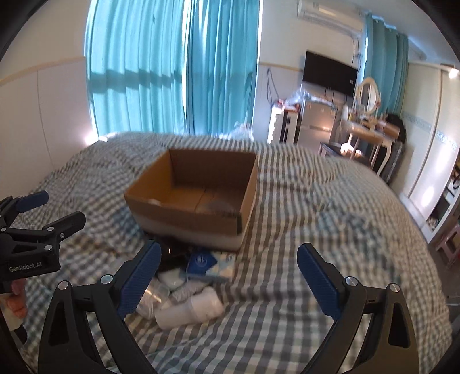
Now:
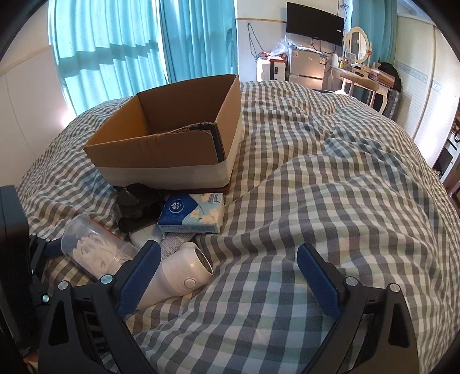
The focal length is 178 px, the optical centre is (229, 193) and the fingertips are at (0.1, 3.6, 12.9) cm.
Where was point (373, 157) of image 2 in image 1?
[355, 233]
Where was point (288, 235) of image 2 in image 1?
[278, 292]
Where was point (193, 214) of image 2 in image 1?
[213, 268]
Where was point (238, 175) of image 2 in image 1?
[247, 240]
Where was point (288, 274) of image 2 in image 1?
[276, 315]
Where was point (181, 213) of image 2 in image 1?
[205, 267]
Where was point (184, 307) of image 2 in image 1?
[203, 330]
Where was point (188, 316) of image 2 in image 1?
[209, 336]
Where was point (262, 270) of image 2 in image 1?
[260, 311]
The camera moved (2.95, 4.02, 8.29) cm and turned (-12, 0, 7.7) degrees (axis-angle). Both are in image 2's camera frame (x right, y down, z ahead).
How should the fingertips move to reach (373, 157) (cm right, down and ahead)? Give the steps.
Same point in image 1: (355, 233)
Lens distortion: too large to triangulate
Depth: about 19.8 cm
Right of the camera: about 21.7 cm
Down from the camera: about -5.4 cm
Offset = (right, down, depth) - fingertips = (21.7, -5.4, 19.8) - (0.1, 3.6, 12.9) = (21.6, -9.0, 6.9) cm
Between the fingers? no
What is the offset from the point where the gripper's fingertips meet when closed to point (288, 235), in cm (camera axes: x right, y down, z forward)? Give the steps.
Same point in image 1: (278, 292)
Lens distortion: too large to triangulate
Depth: about 14.1 cm
Right of the camera: about 5.0 cm
Down from the camera: about 3.5 cm
Offset = (right, down, depth) - fingertips = (5.0, 3.5, 14.1) - (0.1, 3.6, 12.9) = (4.9, -0.1, 1.2) cm
Between the fingers? maybe
